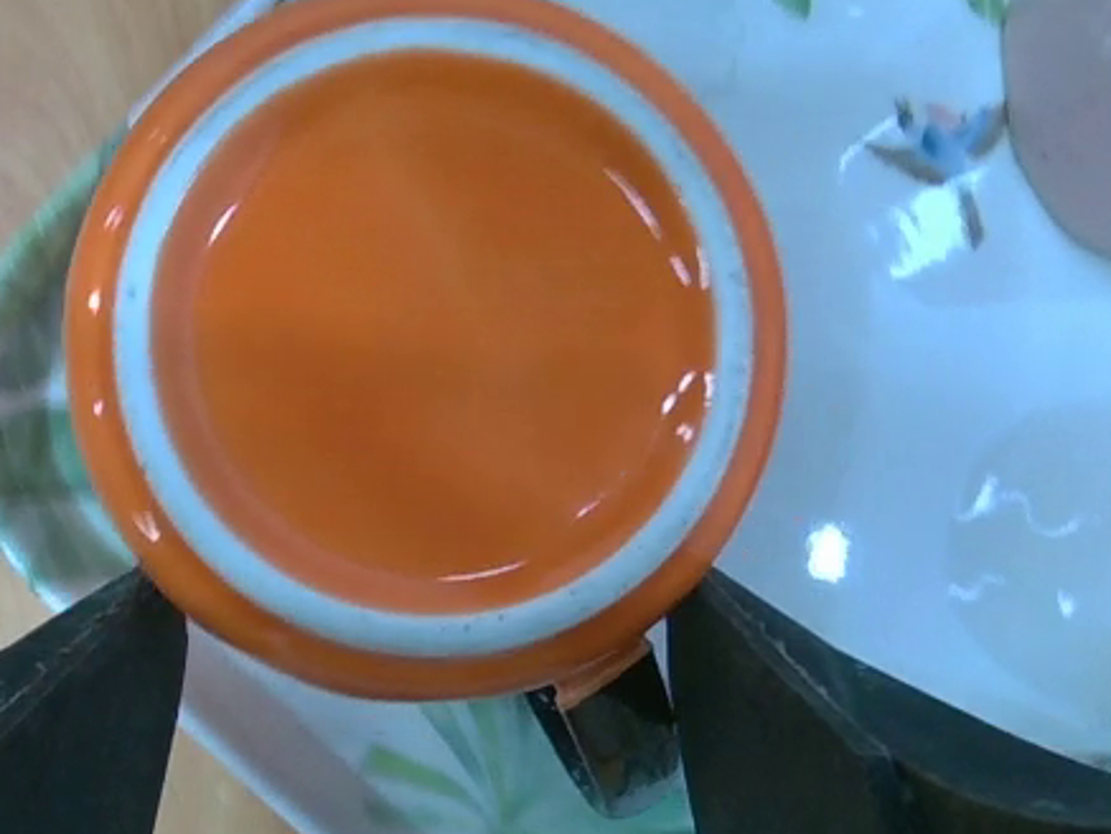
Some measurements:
Is the orange mug's width bigger than 100 millimetres?
Answer: nope
